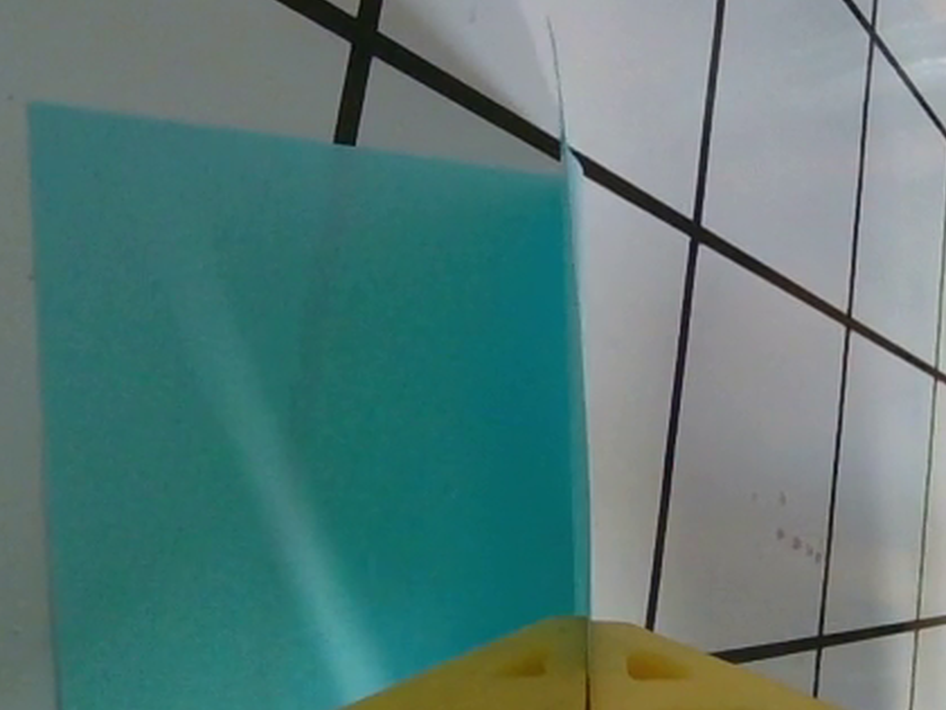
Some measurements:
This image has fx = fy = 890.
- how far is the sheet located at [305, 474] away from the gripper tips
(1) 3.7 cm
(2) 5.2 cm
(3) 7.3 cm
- 2
